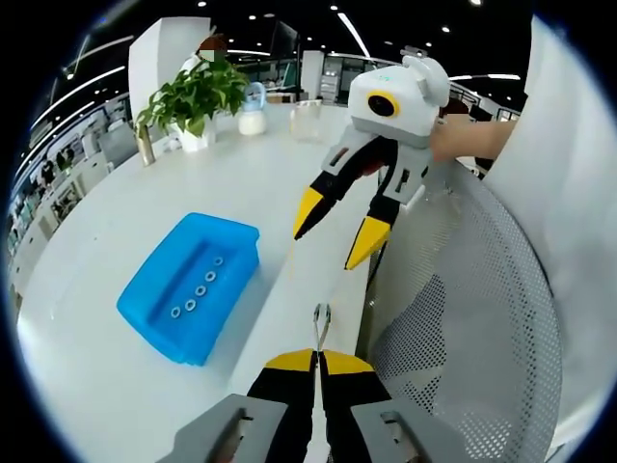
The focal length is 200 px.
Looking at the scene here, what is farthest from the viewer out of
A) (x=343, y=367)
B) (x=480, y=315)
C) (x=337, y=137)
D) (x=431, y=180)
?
(x=337, y=137)

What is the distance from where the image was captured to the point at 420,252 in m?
0.251

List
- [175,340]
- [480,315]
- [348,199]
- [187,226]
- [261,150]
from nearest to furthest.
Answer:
[480,315], [175,340], [187,226], [348,199], [261,150]

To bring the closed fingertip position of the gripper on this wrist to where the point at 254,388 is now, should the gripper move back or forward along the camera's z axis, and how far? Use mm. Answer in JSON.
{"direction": "back", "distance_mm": 52}

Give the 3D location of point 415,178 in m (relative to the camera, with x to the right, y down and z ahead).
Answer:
(0.081, -0.062, 0.154)

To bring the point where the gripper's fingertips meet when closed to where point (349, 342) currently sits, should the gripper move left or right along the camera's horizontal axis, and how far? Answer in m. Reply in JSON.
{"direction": "right", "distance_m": 0.027}

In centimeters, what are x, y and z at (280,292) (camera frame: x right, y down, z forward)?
(-4.9, 4.9, 23.5)

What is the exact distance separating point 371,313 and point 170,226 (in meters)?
0.366

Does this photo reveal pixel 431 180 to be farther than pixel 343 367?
Yes

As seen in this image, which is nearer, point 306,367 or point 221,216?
point 306,367

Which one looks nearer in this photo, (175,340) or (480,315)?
(480,315)

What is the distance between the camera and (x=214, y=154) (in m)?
0.507

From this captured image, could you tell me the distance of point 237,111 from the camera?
0.517m

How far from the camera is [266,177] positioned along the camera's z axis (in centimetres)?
41.6

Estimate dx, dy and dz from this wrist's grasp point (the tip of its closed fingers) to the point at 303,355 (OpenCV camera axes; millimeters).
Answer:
(-13, -3, -18)

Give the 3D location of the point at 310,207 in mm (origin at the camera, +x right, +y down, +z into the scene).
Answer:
(-9, -39, 182)

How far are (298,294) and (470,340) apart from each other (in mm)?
198

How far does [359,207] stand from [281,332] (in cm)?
25.6

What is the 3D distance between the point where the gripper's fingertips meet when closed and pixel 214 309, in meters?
0.120

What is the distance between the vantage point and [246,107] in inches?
21.17

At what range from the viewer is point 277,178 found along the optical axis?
41.1 cm

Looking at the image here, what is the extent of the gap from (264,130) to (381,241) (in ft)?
2.321

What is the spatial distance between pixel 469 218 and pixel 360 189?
25.3 cm

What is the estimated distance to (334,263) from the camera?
0.271m

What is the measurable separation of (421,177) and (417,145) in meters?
0.030

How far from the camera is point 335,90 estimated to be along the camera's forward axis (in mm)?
4275

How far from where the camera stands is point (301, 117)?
0.496 m
